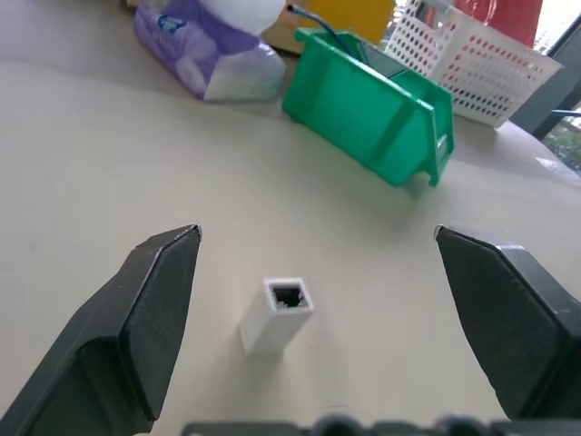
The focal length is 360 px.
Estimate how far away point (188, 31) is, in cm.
32.3
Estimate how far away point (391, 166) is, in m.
0.330
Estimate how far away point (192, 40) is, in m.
0.319
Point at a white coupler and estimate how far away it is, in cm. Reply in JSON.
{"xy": [275, 314], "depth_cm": 14.4}
